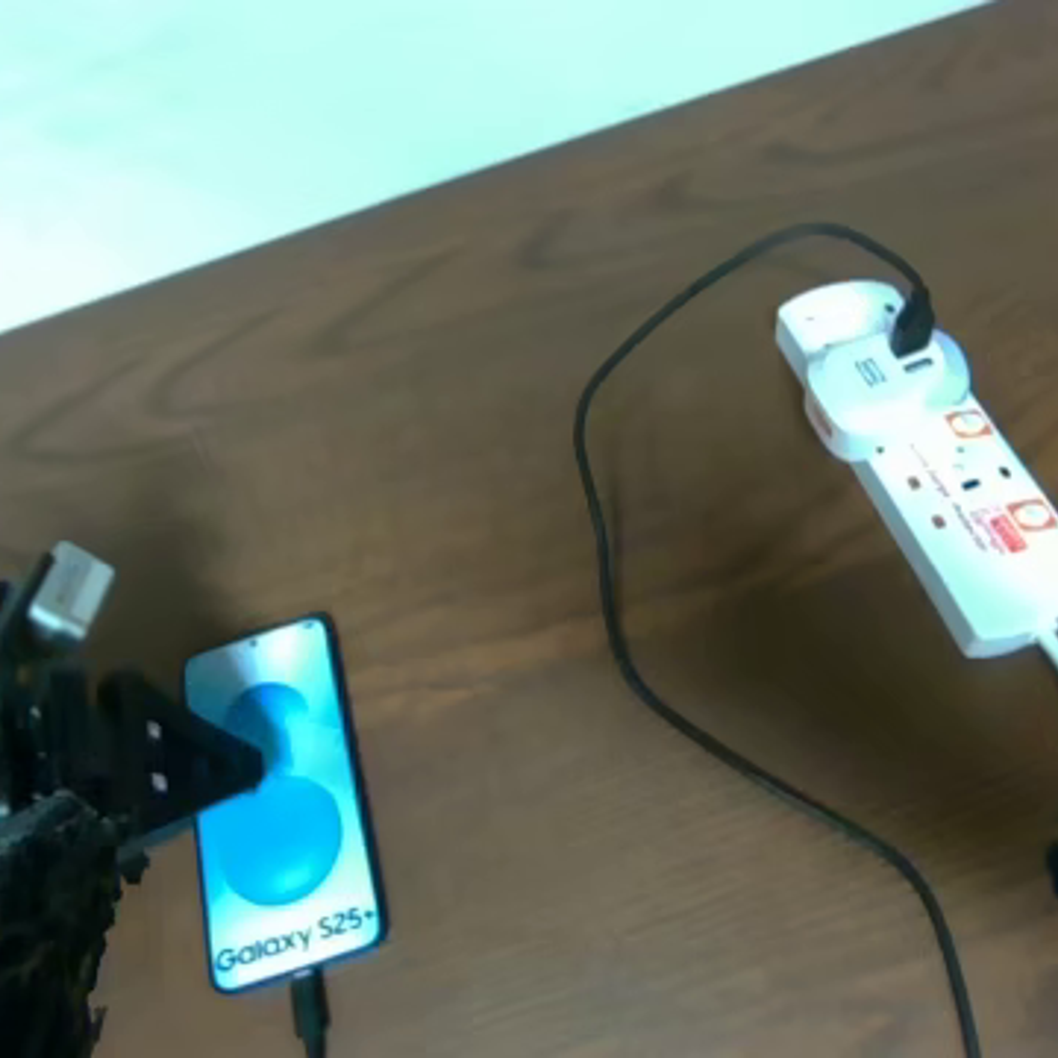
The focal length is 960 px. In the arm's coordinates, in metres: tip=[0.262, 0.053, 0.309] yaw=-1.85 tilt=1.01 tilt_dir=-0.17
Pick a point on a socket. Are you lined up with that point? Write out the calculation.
Socket: pixel (953, 468)
Going straight down, the gripper lands: below the image
Error right in the image ≈ 0.135 m
Error up in the image ≈ 0.238 m
Image right, in the arm's axes = (cos(yaw), sin(yaw)) = (cos(-1.85), sin(-1.85)) = (-0.276, -0.961)
Image up, in the arm's axes = (-sin(yaw), cos(yaw)) = (0.961, -0.276)
Move = error right * image right + error up * image up = 0.135 * (-0.276, -0.961) + 0.238 * (0.961, -0.276) = (0.191, -0.195) m
New position = tip + move = (0.262, 0.053) + (0.191, -0.195) = (0.453, -0.142) m
Distance to move = sqrt(0.191^2 + (-0.195)^2) = 0.273 m
Lined up (within 0.02 m)? 0.273 >= 0.02, so no
